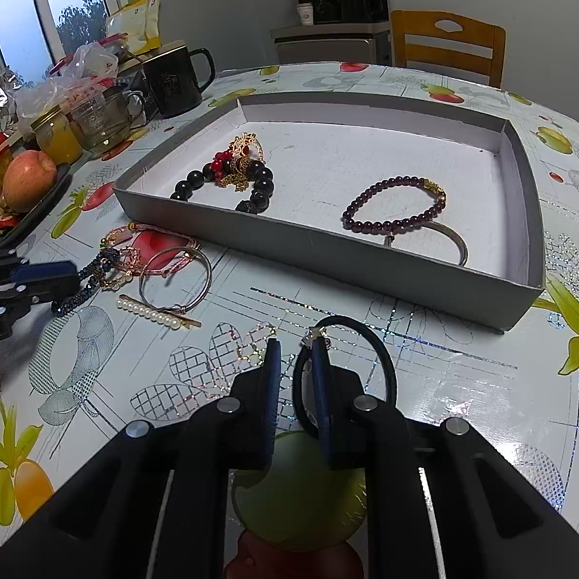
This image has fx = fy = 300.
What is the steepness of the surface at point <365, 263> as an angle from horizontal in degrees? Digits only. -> 85
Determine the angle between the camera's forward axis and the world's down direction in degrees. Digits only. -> 37
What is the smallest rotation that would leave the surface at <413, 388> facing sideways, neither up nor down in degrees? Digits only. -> 90
